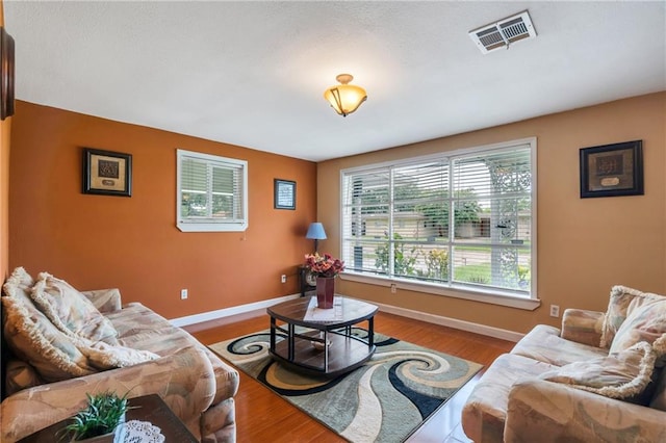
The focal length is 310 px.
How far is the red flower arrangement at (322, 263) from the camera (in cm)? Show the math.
Opposite edges: (304, 265), (344, 267)
True span ≈ 37.8 cm
Span in pixels = sqrt((344 - 304)^2 + (267 - 265)^2) = 40 px
Distance = focal length * true span / span in pixels = 310 * 37.8 / 40 = 292.9 cm
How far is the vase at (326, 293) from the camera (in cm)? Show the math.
Opposite edges: (325, 276), (325, 309)
True span ≈ 30.2 cm
Span in pixels = 309 - 276 = 33 px
Distance = focal length * true span / span in pixels = 310 * 30.2 / 33 = 283.7 cm
